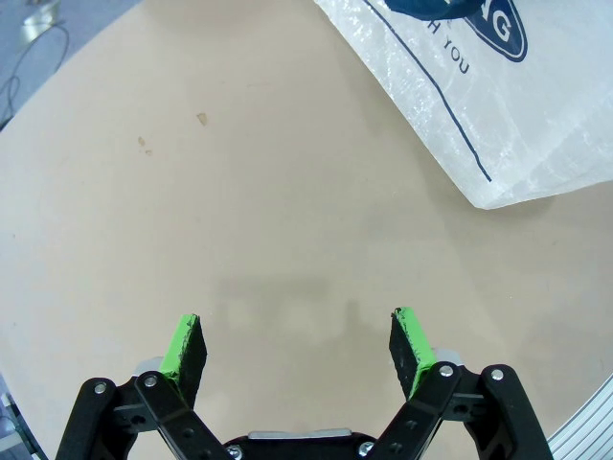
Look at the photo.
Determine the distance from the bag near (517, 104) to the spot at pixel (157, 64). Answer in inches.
approximately 11.7 in

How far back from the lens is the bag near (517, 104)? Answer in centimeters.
approximately 15.1 cm

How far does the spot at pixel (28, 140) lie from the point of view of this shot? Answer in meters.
approximately 0.292 m

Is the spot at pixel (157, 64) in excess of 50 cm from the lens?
no

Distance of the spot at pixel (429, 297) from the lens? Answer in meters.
approximately 0.238 m

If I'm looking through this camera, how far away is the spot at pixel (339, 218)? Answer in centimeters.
approximately 25.0 cm

